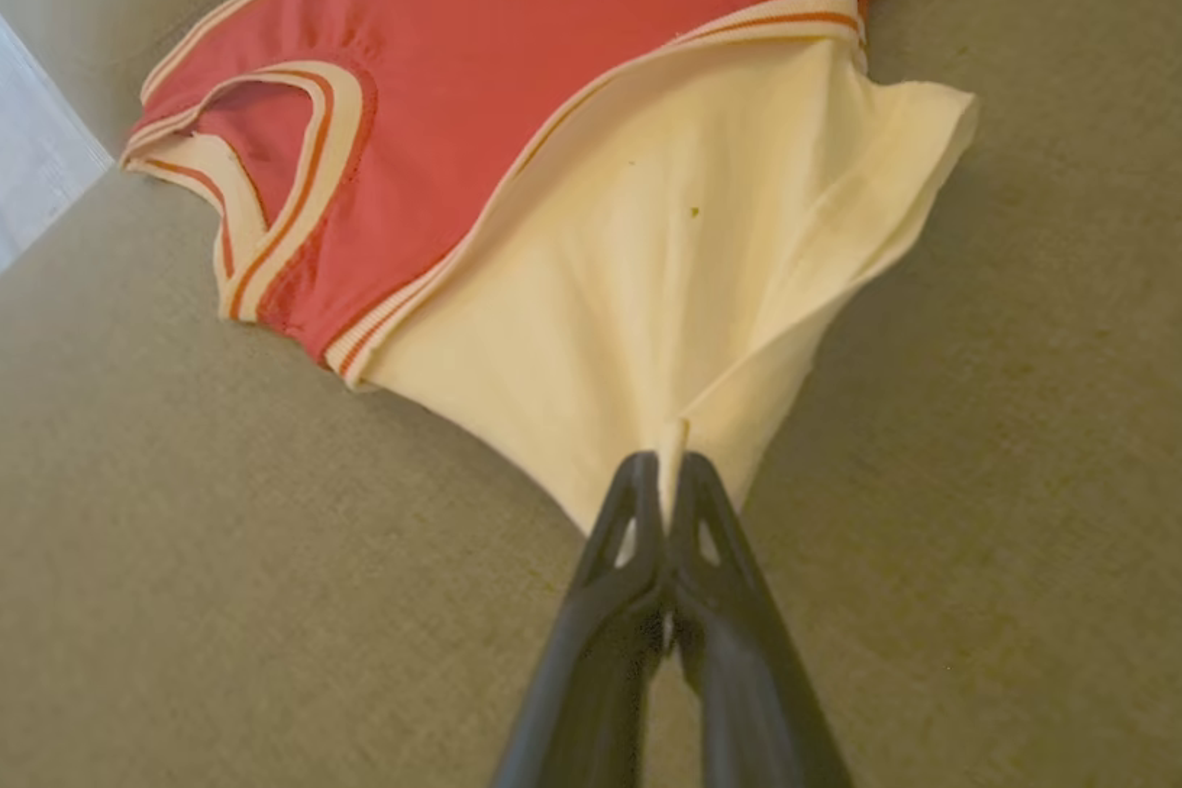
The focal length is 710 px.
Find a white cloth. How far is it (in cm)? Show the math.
Pixel: (724, 194)
Endpoints: (527, 471), (828, 40)
Size in the image = √((828 - 527)² + (471 - 40)²) = 526 px
Physical size ≈ 12.9 cm
Depth = focal length · physical size / size in the image = 710 · 12.9 / 526 = 17.4 cm
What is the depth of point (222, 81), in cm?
27.9
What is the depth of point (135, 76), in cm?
46.4
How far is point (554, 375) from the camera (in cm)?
15.7
